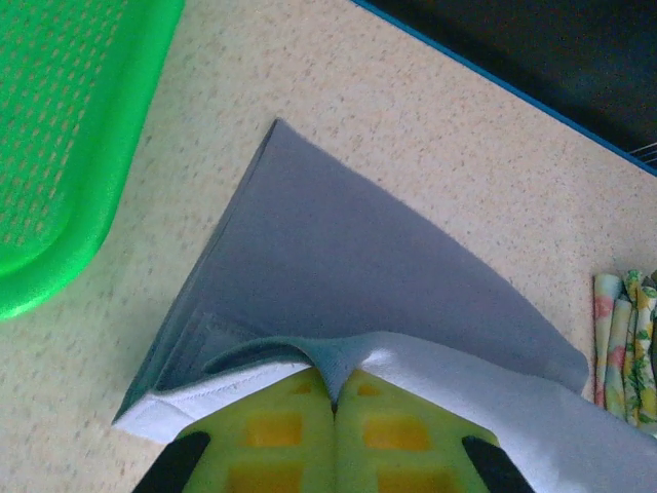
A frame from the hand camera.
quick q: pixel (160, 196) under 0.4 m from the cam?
yes

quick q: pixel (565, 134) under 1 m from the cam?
yes

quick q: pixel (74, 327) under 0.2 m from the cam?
no

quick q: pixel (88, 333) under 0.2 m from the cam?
no

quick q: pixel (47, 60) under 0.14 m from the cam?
no

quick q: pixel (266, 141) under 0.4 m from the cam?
yes

